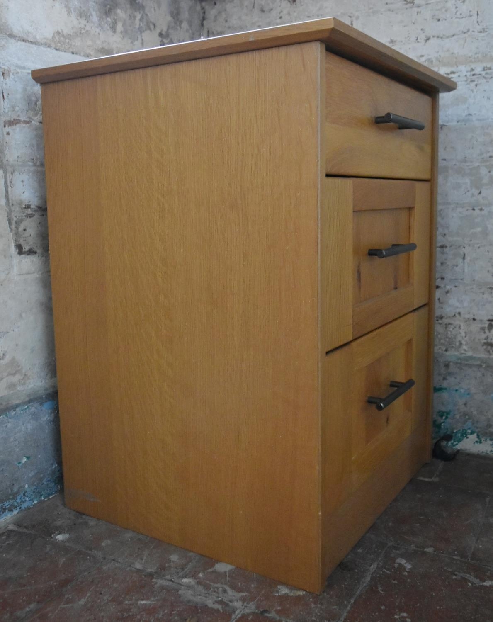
Input: Please determine how far apart the middle drawer at (x=372, y=254) and the top drawer at (x=368, y=135) are. Report lengths in metres. Tell me briefly.
Output: Around 0.17m, point to point.
Input: Find the distance between the light oak filing cabinet at (x=242, y=288) and the bottom drawer at (x=378, y=385). Report lengths in metres. Tell me briefly.
Output: Close to 0.30m.
Input: Looking at this photo, what's the depth of the middle drawer at (x=372, y=254) (metres)? Tell me briefly.
Output: Somewhere near 1.42m.
Input: Could you estimate how far the bottom drawer at (x=378, y=385) is from the camera (metres)? Tell me briefly.
Output: Somewhere near 1.52m.
